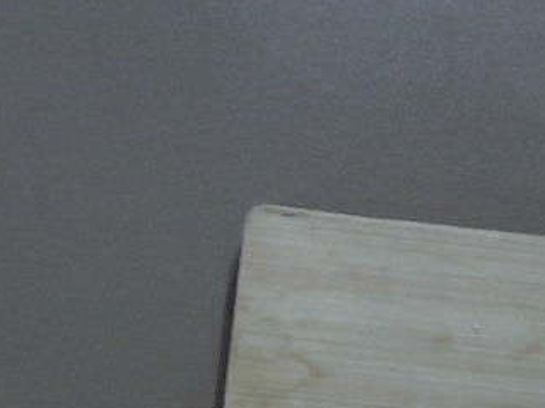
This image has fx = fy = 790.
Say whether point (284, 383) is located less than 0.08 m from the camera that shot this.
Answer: No
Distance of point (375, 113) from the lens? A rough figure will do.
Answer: 19 cm
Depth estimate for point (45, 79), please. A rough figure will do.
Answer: 20 cm
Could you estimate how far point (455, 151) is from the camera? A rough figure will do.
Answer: 19 cm
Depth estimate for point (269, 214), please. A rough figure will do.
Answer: 17 cm
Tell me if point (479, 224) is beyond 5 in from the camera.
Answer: Yes
